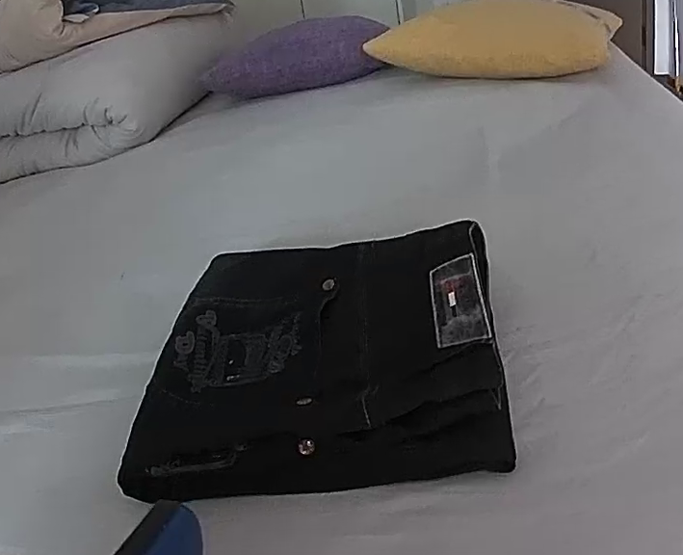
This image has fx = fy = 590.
what is distance of the surface at 475,523 to the camera
A: 60.6 centimeters B: 27.2 centimeters C: 18.2 centimeters D: 40.6 centimeters

B

What's the distance to the surface at 611,383 from the camera position?
A: 15.1 centimeters B: 70.8 centimeters C: 32.7 centimeters D: 153.0 centimeters

C

I want to know how far the surface at 501,492 is from the surface at 560,492.
A: 4.9 centimeters B: 3.0 centimeters

B

Calculate the distance from the surface at 658,351 to the surface at 276,15.
A: 946.9 centimeters B: 323.5 centimeters C: 553.5 centimeters

B

How far away from the viewer does the surface at 560,492 sit?
A: 27.3 centimeters B: 16.2 centimeters

A

